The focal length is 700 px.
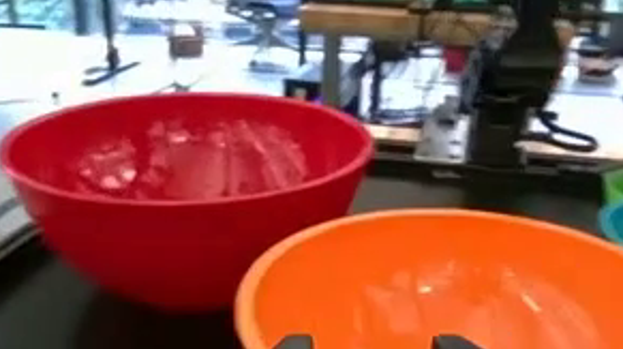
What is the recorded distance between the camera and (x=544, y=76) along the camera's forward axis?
698 millimetres

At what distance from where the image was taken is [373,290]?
39.9cm

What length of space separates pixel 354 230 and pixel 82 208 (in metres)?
0.151

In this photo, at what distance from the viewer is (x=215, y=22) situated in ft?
13.146

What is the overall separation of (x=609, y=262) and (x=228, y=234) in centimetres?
20.8

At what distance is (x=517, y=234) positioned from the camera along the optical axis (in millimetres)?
401

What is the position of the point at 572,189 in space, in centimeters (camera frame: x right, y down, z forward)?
(27.5, 1.7, 73.4)

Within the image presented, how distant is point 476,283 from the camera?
0.406m

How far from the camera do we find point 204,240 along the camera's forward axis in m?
0.394

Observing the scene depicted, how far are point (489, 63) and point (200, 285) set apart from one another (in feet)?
1.334

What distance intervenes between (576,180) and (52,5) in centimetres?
415.9

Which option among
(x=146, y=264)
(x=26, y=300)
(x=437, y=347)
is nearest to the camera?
(x=437, y=347)

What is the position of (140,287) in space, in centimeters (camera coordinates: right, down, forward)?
(-10.5, 7.0, 41.9)

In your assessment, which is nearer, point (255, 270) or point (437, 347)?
point (437, 347)

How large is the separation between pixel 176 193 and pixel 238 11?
3471mm

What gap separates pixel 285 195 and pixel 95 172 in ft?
0.675

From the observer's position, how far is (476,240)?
41.0 cm

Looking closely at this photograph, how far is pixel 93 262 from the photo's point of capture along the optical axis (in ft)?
1.332

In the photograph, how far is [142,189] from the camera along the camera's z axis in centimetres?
56.3

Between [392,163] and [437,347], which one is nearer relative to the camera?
[437,347]

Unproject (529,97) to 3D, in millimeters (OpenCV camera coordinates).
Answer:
(223, -77, 722)

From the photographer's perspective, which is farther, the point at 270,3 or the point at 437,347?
the point at 270,3

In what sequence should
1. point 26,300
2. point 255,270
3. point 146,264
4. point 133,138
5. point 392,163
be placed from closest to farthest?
point 255,270, point 146,264, point 26,300, point 133,138, point 392,163
